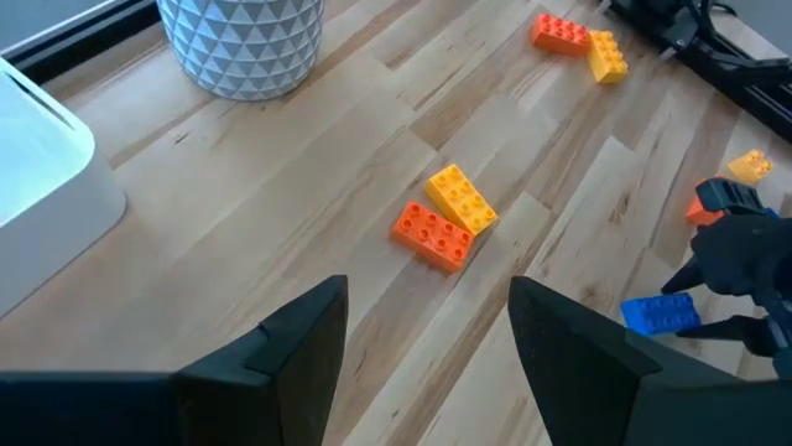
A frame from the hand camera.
To grasp the yellow-orange brick at x=460, y=200, the jaws have to slide right.
In the pointing direction, the distance still to close between the jaws and the red-orange brick at x=433, y=236 is 213 millimeters.
